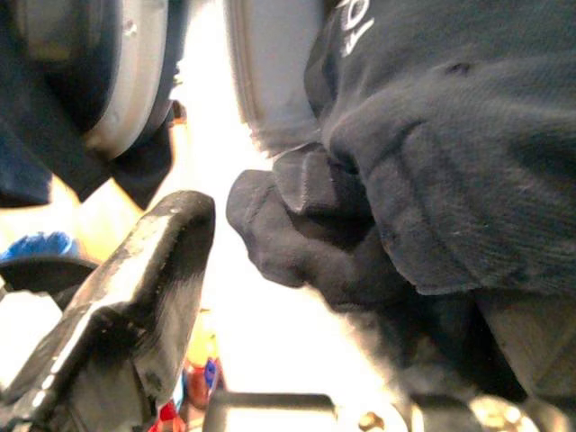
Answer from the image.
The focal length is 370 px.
pixel (142,398) z distance from camera (centimeters): 6.3
pixel (556,341) distance from viewpoint (centimeters): 6.7
depth reading for pixel (346,290) (centimeters): 11.0
Euclidean pixel (163,129)–pixel (142,398) (centimeters): 32.0
pixel (104,92) depth (from camera) (centimeters): 29.4
